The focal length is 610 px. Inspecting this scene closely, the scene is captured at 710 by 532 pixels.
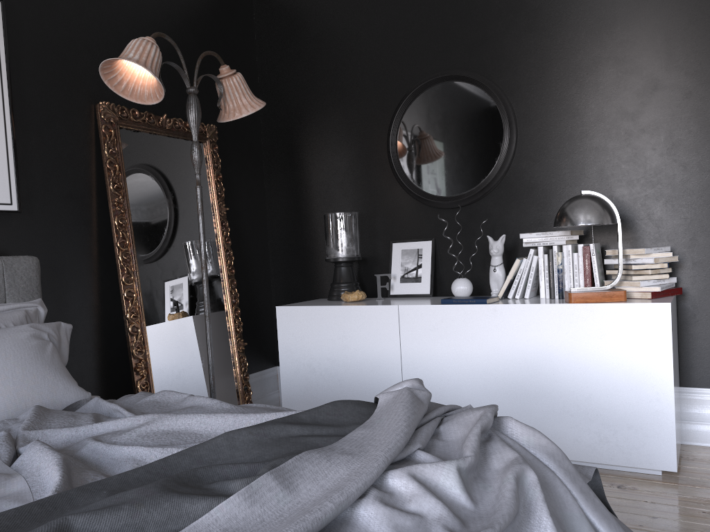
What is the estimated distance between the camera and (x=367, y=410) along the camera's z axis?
6.55 ft

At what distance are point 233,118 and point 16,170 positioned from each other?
1.19 meters

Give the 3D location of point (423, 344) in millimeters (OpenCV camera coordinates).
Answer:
(406, 395, 3657)

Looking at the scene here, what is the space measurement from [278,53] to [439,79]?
1427 millimetres

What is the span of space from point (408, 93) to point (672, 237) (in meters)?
1.93

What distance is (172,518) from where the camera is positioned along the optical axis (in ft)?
3.87

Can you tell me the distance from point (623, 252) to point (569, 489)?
2.02 metres

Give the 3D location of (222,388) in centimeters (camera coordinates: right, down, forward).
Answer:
(-91, 75, 421)

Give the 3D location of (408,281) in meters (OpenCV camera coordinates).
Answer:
(0.38, 0.02, 4.30)

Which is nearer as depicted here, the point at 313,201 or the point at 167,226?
the point at 167,226

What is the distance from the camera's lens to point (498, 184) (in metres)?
4.03

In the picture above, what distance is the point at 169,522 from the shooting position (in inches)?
46.3

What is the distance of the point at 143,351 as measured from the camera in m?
3.67

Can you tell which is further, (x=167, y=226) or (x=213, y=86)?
(x=213, y=86)

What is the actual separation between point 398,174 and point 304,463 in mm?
3126

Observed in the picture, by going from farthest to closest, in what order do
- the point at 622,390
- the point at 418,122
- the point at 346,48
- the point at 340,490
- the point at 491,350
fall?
the point at 346,48, the point at 418,122, the point at 491,350, the point at 622,390, the point at 340,490

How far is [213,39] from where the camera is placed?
451 centimetres

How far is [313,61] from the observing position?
4676 mm

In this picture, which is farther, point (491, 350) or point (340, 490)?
point (491, 350)

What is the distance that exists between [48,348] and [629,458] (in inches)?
111

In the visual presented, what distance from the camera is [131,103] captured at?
3.84 metres

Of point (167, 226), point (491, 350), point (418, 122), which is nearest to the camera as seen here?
point (491, 350)

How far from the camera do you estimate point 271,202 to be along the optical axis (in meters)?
4.96
